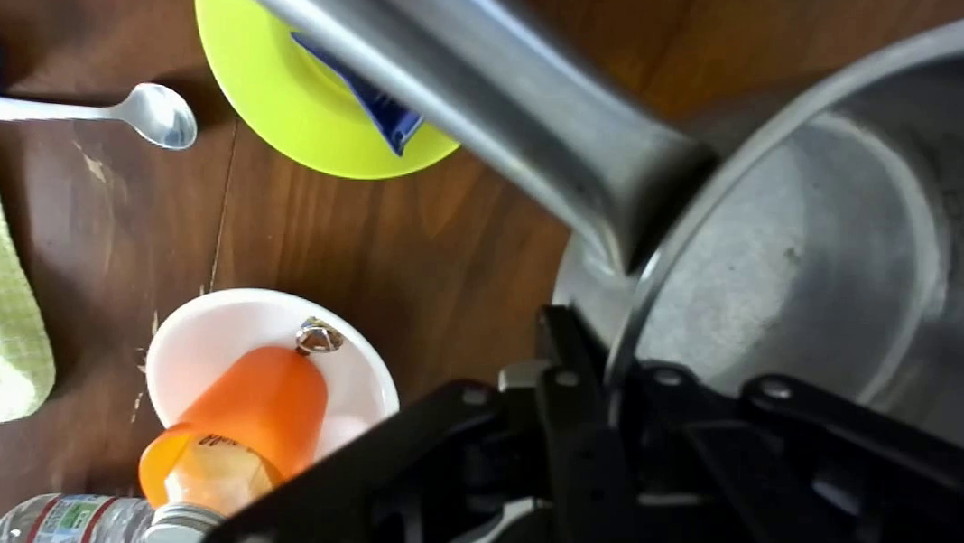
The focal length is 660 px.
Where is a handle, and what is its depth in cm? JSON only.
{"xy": [0, 108], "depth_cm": 32.8}
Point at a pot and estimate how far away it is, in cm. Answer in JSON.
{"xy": [798, 246], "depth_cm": 20.5}
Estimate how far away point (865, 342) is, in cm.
21.2
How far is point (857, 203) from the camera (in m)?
0.195
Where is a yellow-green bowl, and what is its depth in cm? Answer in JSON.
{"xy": [292, 99], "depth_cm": 27.3}
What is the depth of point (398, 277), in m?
0.348
